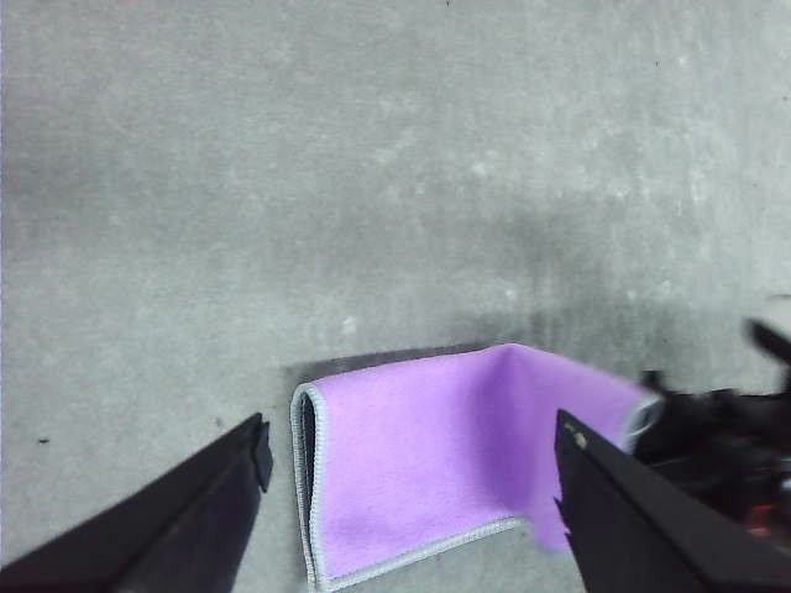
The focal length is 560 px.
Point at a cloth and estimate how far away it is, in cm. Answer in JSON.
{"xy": [424, 456], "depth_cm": 32.0}
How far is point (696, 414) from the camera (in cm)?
29.5
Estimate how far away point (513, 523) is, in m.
0.360
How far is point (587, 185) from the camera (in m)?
0.443
